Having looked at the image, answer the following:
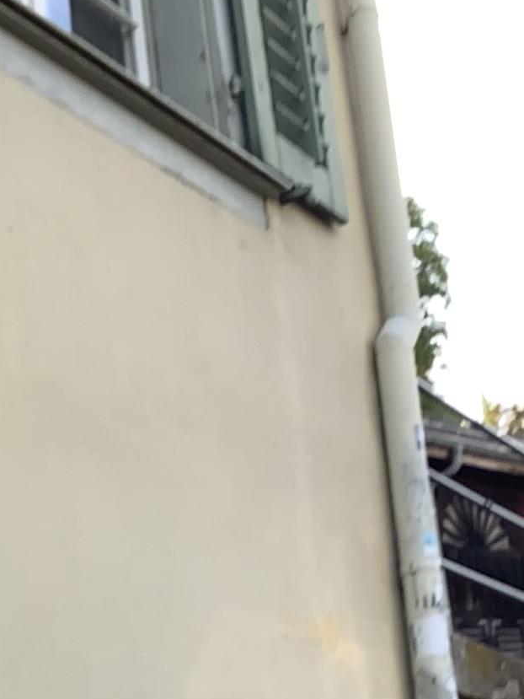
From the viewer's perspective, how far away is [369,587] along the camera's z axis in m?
3.44

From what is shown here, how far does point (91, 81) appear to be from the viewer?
2.92 meters

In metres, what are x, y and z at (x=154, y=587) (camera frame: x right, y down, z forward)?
(-0.21, 0.47, 2.66)

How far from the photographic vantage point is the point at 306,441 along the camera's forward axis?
3.40m

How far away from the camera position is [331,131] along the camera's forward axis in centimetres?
389

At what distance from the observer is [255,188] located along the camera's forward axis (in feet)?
11.5

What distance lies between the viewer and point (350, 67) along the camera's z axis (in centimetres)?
411

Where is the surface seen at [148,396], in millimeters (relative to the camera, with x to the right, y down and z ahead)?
(-236, 99, 2828)

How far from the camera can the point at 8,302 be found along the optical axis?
8.24ft

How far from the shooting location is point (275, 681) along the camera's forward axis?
9.69 ft

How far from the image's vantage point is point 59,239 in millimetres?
2711
